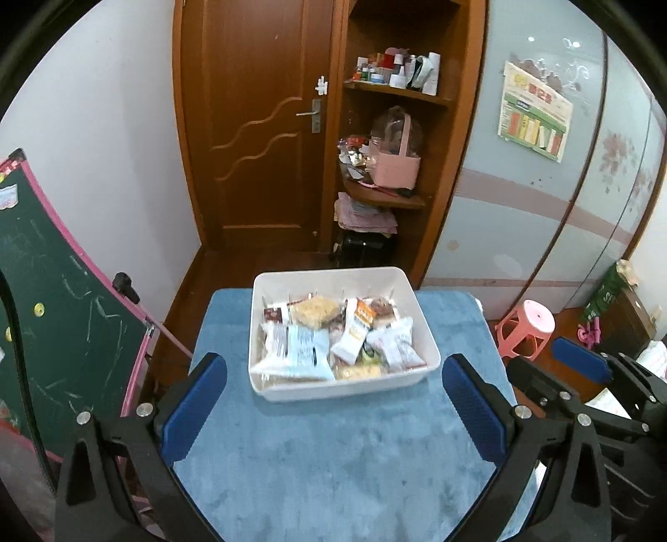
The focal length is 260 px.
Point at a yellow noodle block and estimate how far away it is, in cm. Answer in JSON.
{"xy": [315, 309], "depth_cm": 47.8}
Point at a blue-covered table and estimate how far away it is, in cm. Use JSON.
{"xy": [334, 459], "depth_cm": 34.2}
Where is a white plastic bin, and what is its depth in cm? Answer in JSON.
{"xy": [267, 288], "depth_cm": 52.8}
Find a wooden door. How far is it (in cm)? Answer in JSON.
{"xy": [254, 125], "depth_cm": 115.2}
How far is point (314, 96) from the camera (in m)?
1.06
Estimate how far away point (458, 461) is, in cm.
32.9
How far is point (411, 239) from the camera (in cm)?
105.4
